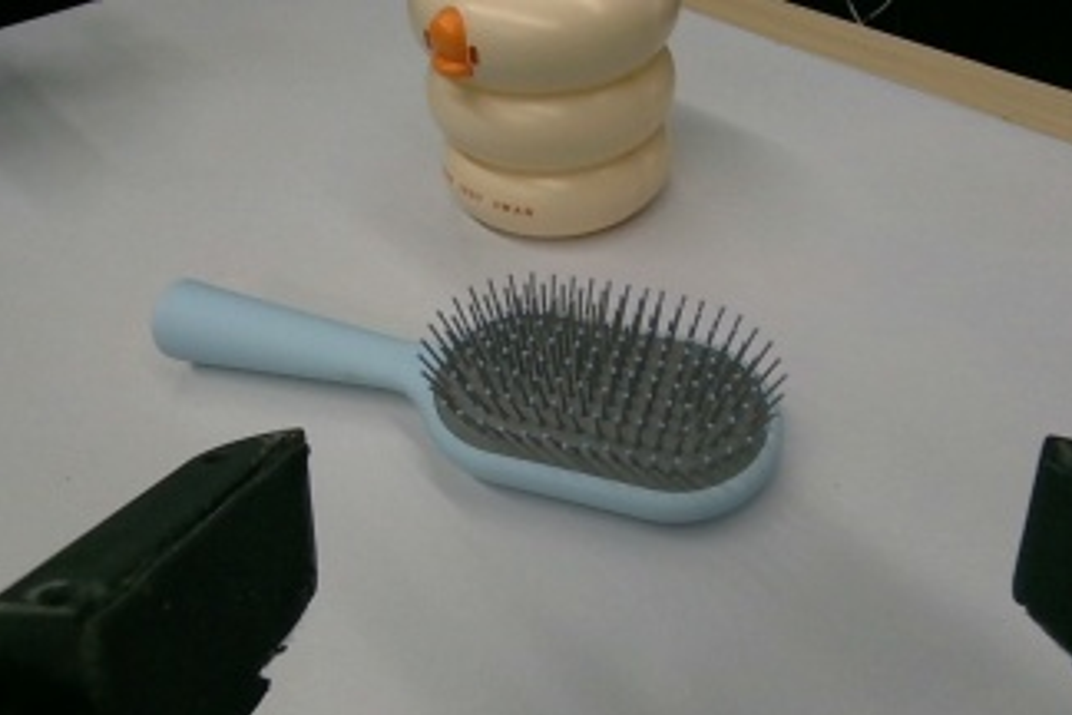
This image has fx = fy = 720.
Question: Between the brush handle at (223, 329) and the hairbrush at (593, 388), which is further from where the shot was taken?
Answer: The farther one is the brush handle.

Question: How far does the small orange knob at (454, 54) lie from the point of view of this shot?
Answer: Roughly 250 millimeters from the viewpoint.

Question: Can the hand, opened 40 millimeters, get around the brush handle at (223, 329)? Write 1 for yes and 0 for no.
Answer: 1

